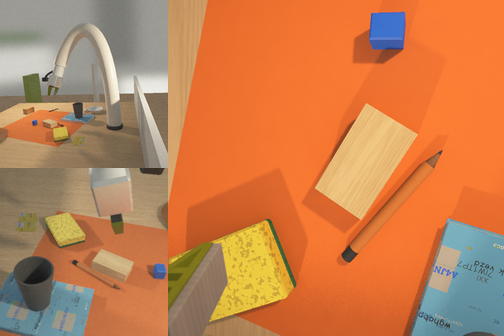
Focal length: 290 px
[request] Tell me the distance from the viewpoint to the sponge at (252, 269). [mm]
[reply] 276
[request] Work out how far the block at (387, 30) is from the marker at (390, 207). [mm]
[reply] 143
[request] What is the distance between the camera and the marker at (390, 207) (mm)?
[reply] 252
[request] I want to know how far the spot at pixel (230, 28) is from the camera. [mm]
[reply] 293
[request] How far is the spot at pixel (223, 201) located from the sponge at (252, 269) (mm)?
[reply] 78
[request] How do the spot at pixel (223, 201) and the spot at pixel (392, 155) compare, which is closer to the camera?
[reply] spot at pixel (392, 155)
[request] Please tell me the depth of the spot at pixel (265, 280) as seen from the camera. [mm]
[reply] 273
